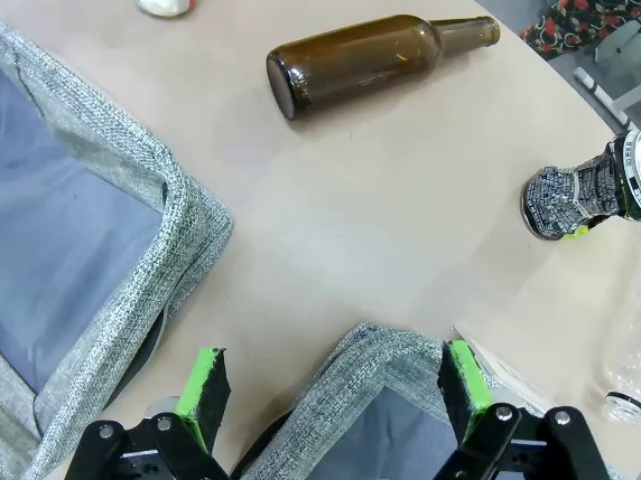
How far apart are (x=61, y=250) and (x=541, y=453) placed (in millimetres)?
291

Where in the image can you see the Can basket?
(388,365)

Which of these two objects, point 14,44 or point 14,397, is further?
point 14,397

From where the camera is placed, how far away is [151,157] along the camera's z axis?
0.524 ft

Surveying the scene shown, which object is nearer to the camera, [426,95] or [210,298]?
[210,298]

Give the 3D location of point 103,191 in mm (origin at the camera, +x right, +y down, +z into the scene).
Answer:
(-150, -33, 251)

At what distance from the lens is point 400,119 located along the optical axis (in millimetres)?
296

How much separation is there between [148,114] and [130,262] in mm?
110

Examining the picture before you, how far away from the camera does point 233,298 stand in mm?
261

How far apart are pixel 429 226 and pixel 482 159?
0.075 metres

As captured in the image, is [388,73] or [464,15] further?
[464,15]

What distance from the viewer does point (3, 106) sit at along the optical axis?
248 mm

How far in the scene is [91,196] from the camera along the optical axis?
250mm

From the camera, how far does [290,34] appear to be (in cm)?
29.6

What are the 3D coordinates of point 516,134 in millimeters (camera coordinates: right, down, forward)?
(167, -90, 310)

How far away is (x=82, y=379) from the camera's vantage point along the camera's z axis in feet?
0.500

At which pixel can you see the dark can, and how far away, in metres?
[590,195], 0.231 metres

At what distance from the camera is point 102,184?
0.826ft

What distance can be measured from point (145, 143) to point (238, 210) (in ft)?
0.378
